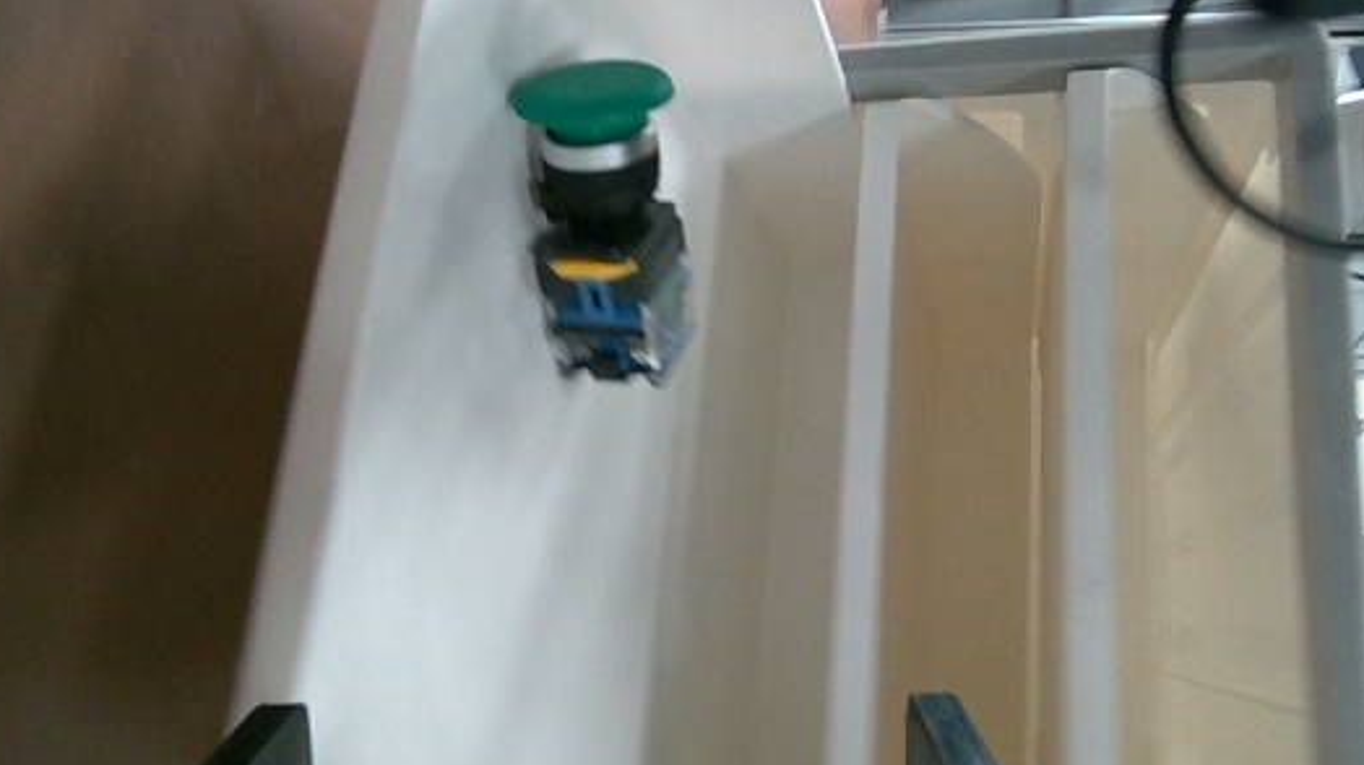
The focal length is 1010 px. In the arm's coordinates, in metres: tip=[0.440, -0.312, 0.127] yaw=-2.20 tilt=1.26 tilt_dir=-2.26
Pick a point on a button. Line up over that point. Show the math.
Button: pixel (600, 222)
Going straight down, the gripper lands at: (4, 622)
Gap right in the image ≈ 0.099 m
Gap up in the image ≈ 0.077 m
Image right, in the arm's axes = (cos(yaw), sin(yaw)) = (cos(-2.20), sin(-2.20)) = (-0.589, -0.808)
Image up, in the arm's axes = (-sin(yaw), cos(yaw)) = (0.808, -0.589)
Move = gap right × image right + gap up × image up = 0.099 × (-0.589, -0.808) + 0.077 × (0.808, -0.589) = (0.004, -0.125) m
Target = tip + move = (0.440, -0.312) + (0.004, -0.125) = (0.444, -0.437) m
Distance to move = √(0.004² + (-0.125)²) = 0.125 m
Lined up already (within 0.02 m)? 0.125 ≥ 0.02, so no
